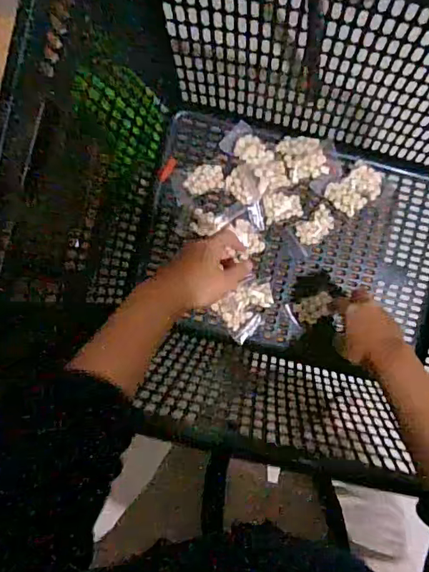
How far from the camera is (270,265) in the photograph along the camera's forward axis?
2.387ft

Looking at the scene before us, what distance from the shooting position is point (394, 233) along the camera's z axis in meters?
0.713

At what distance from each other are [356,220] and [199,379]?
13.07 inches

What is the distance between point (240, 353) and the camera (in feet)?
2.298

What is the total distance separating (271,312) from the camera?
730mm

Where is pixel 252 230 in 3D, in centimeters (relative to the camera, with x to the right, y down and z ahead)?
(6.4, -7.6, 71.8)

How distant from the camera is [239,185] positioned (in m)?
0.719

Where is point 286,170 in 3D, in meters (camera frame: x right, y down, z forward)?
(0.112, -0.159, 0.709)

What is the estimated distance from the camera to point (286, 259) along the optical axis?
72.4 cm

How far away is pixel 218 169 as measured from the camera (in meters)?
0.727

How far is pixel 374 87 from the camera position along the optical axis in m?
0.579

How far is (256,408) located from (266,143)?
391 mm

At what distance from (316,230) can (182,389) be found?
32.0 centimetres

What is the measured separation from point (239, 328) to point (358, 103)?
0.337 meters

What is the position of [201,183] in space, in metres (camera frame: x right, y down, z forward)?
(-0.008, -0.141, 0.728)

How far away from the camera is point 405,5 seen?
0.446 metres
